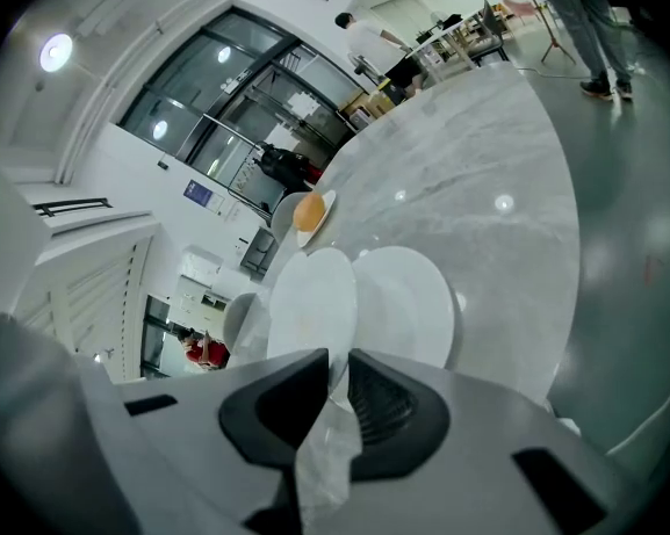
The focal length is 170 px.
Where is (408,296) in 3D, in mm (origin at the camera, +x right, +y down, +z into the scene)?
(62, 25, 139)

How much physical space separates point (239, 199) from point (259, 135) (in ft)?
4.161

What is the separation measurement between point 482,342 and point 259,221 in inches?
125.89

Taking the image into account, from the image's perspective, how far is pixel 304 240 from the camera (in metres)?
0.398

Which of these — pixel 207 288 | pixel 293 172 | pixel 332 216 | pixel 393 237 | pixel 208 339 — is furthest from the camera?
pixel 207 288

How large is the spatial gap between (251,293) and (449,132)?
728 mm

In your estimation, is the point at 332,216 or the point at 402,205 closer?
the point at 402,205

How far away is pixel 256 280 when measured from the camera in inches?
108.25

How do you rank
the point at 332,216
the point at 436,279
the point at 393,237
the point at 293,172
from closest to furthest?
the point at 436,279 → the point at 393,237 → the point at 332,216 → the point at 293,172

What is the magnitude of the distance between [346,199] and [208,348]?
2816 mm

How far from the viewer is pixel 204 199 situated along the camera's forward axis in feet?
7.784

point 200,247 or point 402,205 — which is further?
point 200,247

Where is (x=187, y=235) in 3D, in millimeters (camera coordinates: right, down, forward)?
(-2477, -537, 2393)

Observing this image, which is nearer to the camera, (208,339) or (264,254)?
(208,339)

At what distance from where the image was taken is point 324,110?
2760mm

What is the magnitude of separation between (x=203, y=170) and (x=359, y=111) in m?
2.883

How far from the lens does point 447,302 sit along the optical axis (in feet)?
0.358

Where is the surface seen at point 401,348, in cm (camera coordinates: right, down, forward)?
(5.2, 6.4, 12.4)

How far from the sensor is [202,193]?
233.1cm

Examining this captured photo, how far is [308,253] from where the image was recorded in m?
0.368

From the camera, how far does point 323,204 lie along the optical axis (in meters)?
0.378

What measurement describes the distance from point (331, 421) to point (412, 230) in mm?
214

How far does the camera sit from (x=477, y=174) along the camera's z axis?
0.420ft
